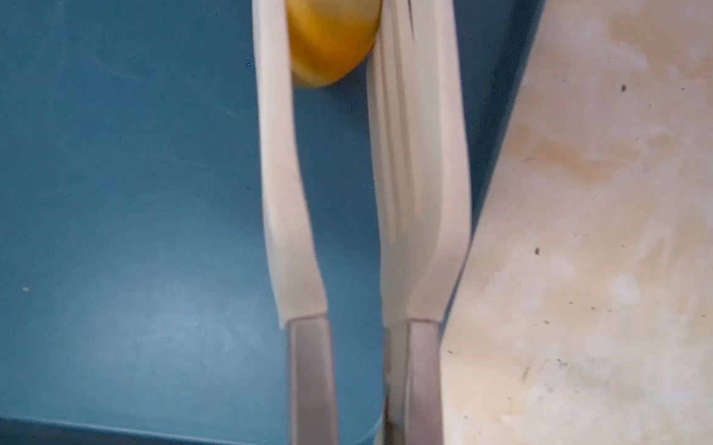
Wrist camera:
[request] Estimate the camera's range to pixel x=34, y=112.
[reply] 133 mm
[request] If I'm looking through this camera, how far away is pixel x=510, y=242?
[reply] 172 mm
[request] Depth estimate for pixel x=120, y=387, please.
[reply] 155 mm
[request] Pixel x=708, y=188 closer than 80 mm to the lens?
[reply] nope
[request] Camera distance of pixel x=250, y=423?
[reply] 166 mm
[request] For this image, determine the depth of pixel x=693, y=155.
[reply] 178 mm
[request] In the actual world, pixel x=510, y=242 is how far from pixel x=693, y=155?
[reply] 88 mm
